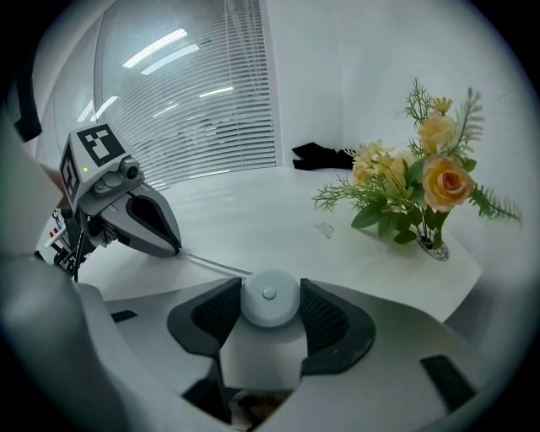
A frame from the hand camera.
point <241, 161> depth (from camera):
55.4 centimeters
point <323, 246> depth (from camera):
14.3 centimeters
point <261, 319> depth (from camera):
8.2 centimeters
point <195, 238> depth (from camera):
18.0 centimeters
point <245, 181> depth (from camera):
40.1 centimeters
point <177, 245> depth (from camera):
14.3 centimeters
